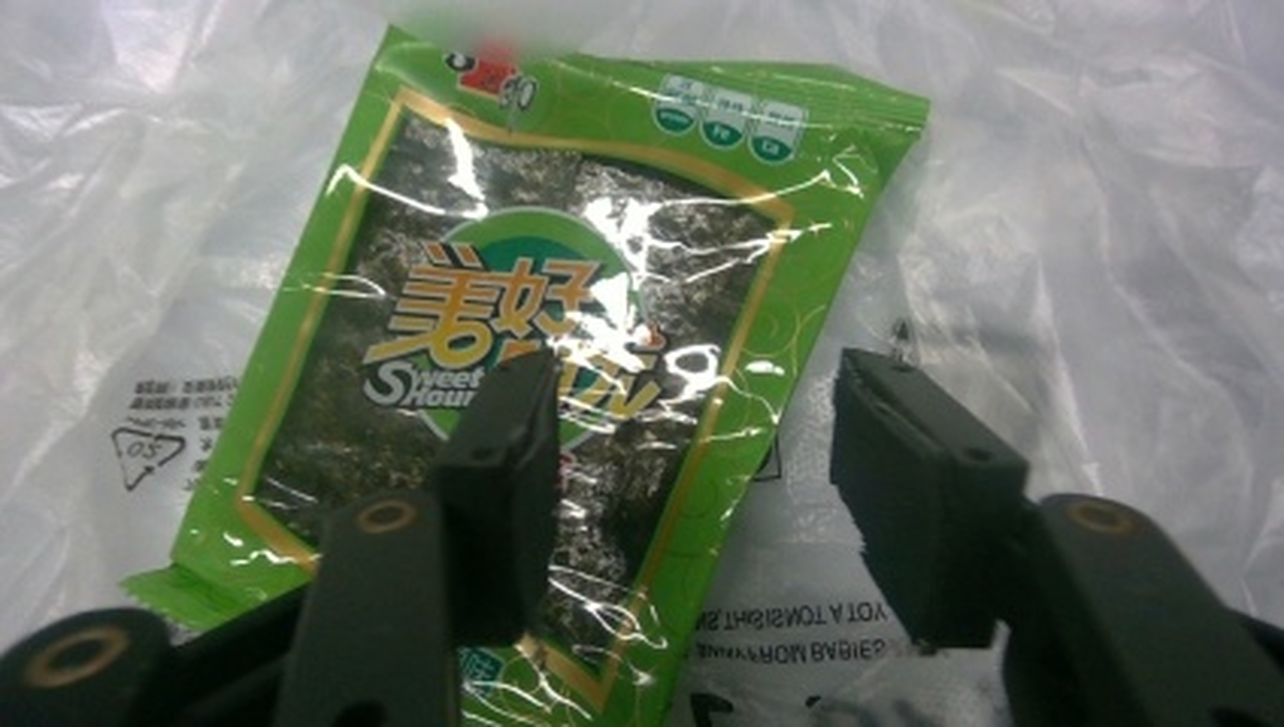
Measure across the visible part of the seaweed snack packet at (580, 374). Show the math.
True span ≈ 10.1 cm
Edge pixels: (297, 250), (760, 453)
Span in the image = √((760 - 297)² + (453 - 250)²) = 506 px
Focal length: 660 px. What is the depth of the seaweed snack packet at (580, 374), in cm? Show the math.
Distance = focal length · true span / span in the image = 660 · 10.1 / 506 = 13.2 cm
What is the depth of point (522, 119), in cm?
13.1
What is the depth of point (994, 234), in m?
0.122
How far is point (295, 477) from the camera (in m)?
0.130
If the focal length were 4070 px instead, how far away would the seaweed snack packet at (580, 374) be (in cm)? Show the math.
Distance = focal length · true span / span in the image = 4070 · 10.1 / 506 = 81.2 cm
